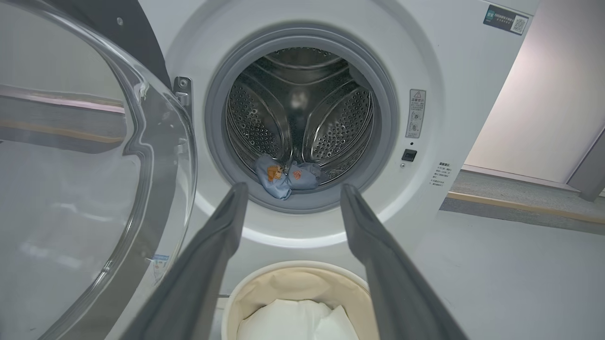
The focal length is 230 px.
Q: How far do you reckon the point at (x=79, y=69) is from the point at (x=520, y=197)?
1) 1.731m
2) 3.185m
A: 1
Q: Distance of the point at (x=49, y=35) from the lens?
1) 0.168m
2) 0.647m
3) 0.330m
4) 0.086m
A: 1
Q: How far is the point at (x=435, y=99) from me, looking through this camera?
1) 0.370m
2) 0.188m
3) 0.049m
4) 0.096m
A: 1
